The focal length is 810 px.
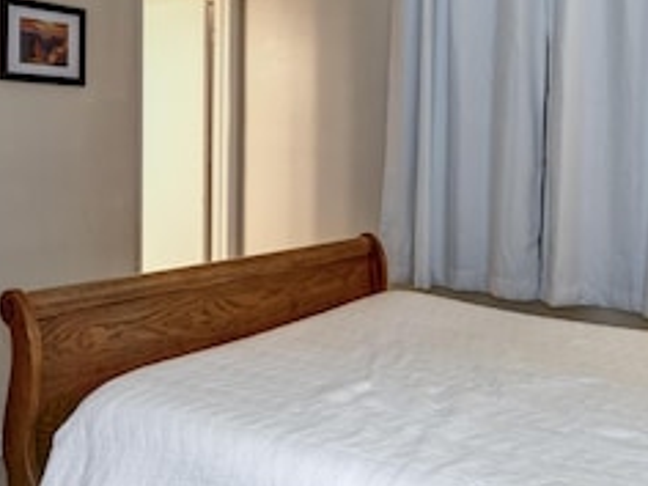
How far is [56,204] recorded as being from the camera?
345cm

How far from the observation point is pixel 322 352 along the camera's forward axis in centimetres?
218

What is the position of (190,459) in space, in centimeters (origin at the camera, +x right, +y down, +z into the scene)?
(-26, 42, 169)

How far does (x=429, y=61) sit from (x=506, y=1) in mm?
427

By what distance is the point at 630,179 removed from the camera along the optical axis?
314cm

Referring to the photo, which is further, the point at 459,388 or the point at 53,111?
the point at 53,111

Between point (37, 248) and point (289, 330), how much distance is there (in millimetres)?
1509

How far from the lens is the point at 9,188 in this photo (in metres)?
3.27

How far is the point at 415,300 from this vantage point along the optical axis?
277 cm

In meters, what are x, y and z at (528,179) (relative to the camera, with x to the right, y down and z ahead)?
(0.86, -0.28, 3.35)

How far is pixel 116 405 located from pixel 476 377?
86cm

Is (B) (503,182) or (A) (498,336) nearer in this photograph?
(A) (498,336)

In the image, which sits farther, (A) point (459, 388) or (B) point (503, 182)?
(B) point (503, 182)

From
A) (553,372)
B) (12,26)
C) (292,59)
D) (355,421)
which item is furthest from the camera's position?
(292,59)

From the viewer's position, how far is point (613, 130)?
317 cm

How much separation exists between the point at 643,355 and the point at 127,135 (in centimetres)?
245

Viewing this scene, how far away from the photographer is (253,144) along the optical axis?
426 cm

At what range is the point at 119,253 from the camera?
12.3 feet

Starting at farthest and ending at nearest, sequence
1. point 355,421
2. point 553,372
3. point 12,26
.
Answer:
point 12,26 → point 553,372 → point 355,421

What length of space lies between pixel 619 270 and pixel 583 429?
5.43 ft

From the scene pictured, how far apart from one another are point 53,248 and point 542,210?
6.79 ft

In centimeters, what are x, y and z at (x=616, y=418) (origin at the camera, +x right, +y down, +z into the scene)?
(62, 36, 176)

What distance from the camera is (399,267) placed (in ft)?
12.3
